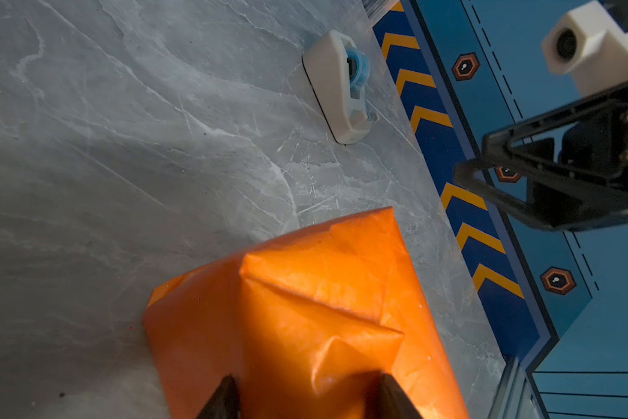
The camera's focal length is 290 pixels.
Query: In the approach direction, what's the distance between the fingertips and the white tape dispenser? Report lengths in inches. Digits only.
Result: 12.3
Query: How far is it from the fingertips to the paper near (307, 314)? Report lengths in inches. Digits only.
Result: 1.2
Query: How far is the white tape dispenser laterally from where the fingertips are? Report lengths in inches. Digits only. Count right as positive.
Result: 1.7
